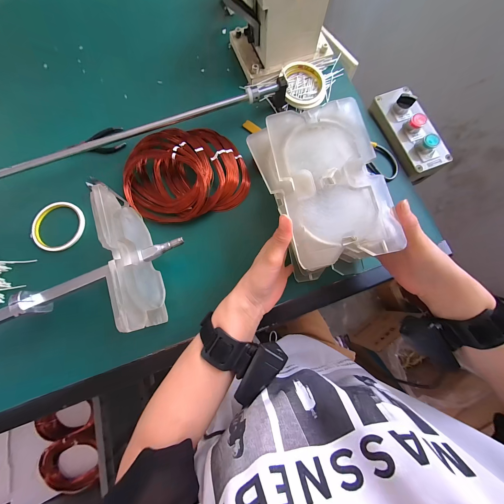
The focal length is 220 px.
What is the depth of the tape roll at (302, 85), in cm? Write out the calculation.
Edge pixels: (302, 61), (302, 110)
Physical size ≈ 9.5 cm
Apparent size = 110 − 61 = 49 px
Depth = focal length × physical size ÷ apparent size = 220 × 9.5 ÷ 49 = 42.7 cm
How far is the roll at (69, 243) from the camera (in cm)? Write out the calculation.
Edge pixels: (31, 226), (85, 226)
Physical size ≈ 9.6 cm
Apparent size = 85 − 31 = 54 px
Depth = focal length × physical size ÷ apparent size = 220 × 9.6 ÷ 54 = 39.1 cm
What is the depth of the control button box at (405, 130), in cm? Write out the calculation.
Edge pixels: (384, 93), (433, 173)
Physical size ≈ 17.5 cm
Apparent size = √((433 − 384)² + (173 − 93)²) = 94 px
Depth = focal length × physical size ÷ apparent size = 220 × 17.5 ÷ 94 = 41.0 cm
